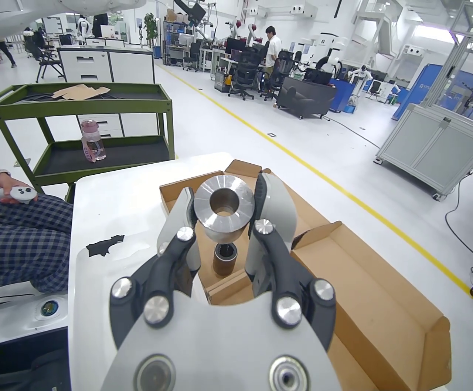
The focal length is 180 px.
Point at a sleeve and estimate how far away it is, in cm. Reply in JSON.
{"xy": [224, 259], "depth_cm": 36.5}
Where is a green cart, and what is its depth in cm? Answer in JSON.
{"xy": [128, 154], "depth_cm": 104.7}
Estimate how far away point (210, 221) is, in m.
0.107
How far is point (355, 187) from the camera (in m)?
1.807
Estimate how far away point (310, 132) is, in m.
2.843
